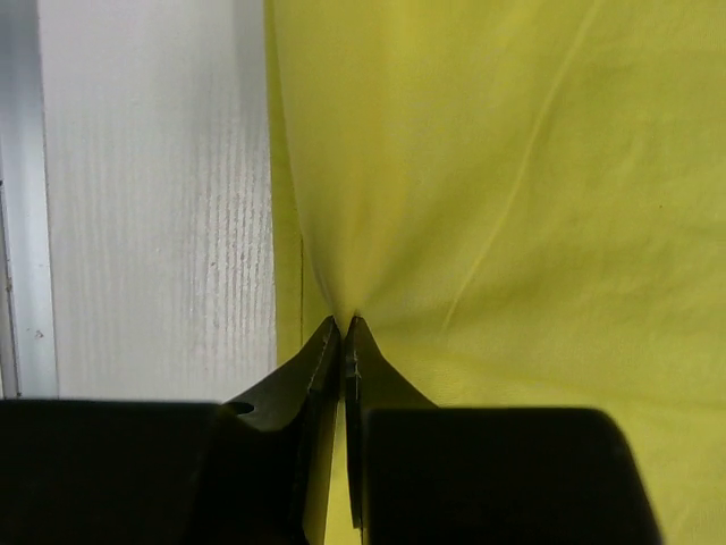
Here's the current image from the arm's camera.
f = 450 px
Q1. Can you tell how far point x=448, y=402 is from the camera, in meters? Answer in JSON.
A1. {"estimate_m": 0.200}

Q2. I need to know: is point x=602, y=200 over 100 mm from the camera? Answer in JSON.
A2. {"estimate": true}

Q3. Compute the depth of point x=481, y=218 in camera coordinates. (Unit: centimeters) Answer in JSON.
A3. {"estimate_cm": 19.2}

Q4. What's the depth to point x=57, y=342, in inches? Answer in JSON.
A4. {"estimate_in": 7.2}

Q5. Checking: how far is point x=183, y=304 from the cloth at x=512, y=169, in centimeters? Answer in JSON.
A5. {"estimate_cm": 14.8}

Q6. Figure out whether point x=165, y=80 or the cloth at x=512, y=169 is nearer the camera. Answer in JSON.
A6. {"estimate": "point x=165, y=80"}

